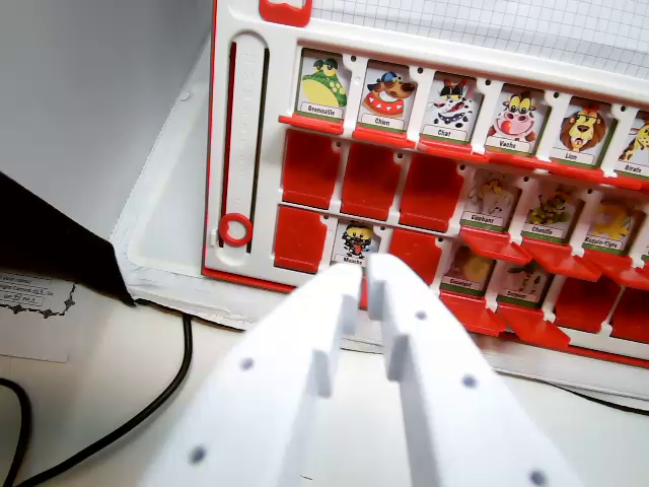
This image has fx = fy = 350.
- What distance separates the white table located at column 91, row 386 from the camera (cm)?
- 19.8 centimetres
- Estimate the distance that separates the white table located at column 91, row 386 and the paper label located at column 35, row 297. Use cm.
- 6.9 centimetres
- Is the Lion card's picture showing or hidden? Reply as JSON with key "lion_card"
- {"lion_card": "showing"}
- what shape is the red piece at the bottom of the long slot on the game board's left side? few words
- round ring
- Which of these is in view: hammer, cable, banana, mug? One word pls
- cable
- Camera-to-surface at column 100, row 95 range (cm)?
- 19.4 centimetres
